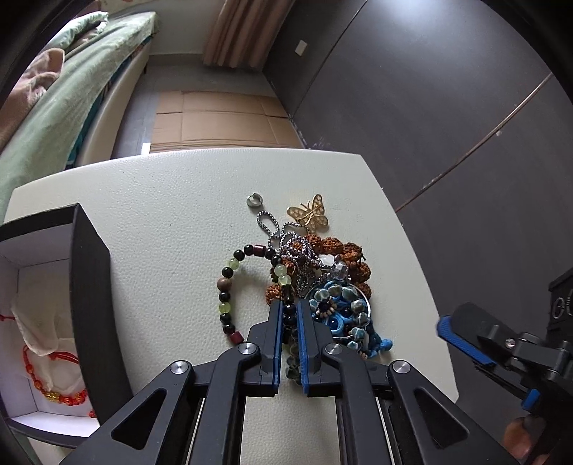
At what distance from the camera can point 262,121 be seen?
950mm

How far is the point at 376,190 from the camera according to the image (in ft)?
0.834

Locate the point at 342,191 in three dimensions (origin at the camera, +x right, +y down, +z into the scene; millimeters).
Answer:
(59, -61, 228)

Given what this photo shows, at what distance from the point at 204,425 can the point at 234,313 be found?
9.8 centimetres

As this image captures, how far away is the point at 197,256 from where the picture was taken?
5.71 inches

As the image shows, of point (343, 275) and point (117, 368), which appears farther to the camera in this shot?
point (343, 275)

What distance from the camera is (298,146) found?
95.2cm

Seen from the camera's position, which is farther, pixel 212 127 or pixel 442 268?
pixel 212 127

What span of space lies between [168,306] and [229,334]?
44 mm

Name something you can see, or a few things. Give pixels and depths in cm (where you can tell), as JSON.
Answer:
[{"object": "white table", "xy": [161, 215], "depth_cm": 14.5}, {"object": "black-and-green bead bracelet", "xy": [229, 279]}]

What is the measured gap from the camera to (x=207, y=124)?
2.660ft

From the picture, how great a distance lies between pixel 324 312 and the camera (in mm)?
140

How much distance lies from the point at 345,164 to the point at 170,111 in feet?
3.159

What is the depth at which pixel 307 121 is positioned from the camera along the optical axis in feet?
3.019

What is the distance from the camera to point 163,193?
0.498 feet

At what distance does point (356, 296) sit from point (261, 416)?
0.341 ft

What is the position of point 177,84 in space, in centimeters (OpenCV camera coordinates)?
(-62.2, -92.8, 86.7)

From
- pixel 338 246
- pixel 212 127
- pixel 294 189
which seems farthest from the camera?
pixel 212 127
